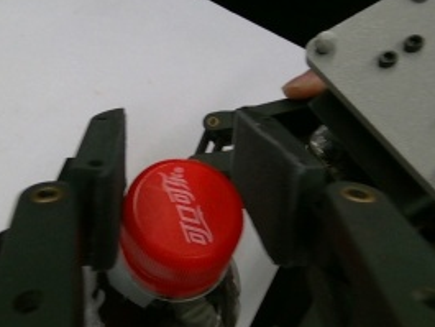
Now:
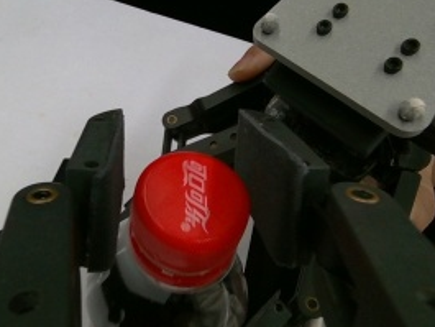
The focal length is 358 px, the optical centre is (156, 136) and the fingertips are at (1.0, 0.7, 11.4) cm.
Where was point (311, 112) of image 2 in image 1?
[353, 151]
